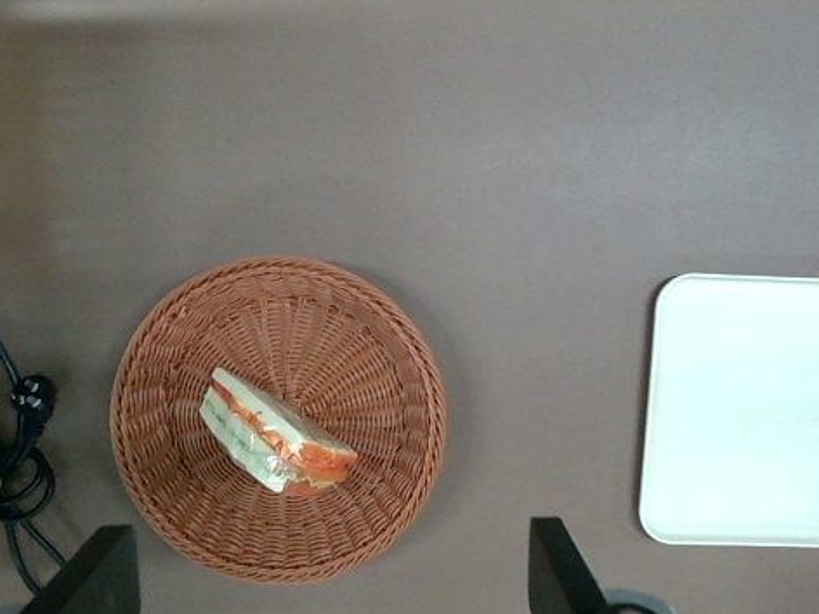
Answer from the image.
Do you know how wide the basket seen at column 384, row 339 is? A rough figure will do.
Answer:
It's about 29 cm across.
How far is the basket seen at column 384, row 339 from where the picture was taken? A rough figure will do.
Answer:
I'd say 61 cm.
